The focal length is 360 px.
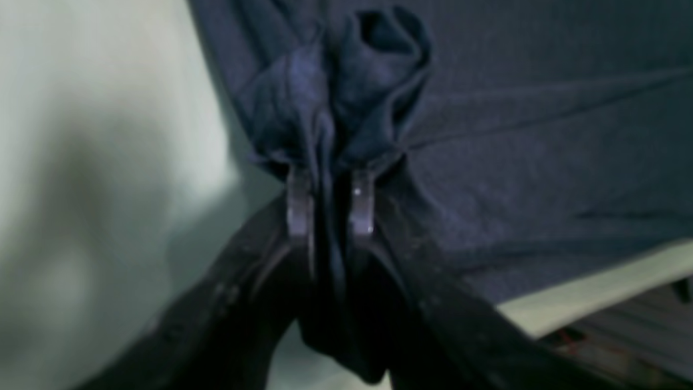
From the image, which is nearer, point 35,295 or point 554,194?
point 35,295

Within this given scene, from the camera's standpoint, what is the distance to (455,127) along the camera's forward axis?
0.555 ft

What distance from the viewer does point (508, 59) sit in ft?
0.585

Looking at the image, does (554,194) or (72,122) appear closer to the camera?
(72,122)

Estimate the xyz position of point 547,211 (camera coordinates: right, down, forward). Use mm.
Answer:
(99, 9, 183)

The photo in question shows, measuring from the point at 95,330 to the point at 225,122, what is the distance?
0.097 m

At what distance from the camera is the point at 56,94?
0.132 metres

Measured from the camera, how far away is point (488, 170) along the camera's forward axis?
0.173 meters

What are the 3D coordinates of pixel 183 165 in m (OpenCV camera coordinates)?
(-0.066, -0.012, 0.144)

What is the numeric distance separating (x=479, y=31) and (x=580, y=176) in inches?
3.53

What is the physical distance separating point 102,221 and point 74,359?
0.184ft

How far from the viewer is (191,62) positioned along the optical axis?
14.4 centimetres

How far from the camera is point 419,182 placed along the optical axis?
0.519ft

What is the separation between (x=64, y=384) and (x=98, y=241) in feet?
0.192

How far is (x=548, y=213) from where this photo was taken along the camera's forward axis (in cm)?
18.3

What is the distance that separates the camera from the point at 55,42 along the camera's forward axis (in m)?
0.132

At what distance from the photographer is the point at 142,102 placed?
14.0 cm

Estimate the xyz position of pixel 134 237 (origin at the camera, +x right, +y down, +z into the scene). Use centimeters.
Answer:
(-8.4, 1.7, 13.9)

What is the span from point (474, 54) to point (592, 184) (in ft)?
0.305

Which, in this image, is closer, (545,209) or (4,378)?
(4,378)
